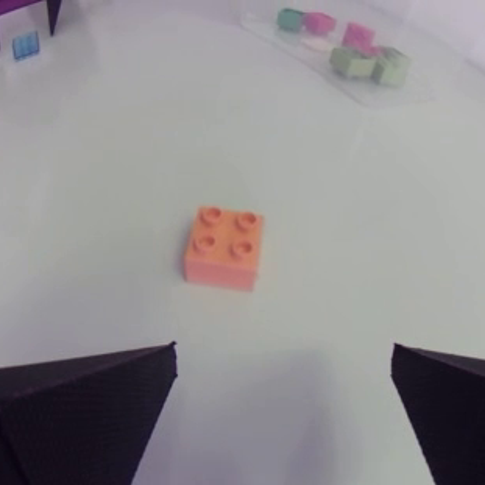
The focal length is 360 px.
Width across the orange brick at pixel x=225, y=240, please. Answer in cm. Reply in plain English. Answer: A grasp on the orange brick at pixel x=225, y=240 requires a jaw opening of about 3.0cm.
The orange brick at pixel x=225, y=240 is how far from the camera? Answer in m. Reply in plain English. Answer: In camera coordinates, the orange brick at pixel x=225, y=240 has a depth of 0.152m.
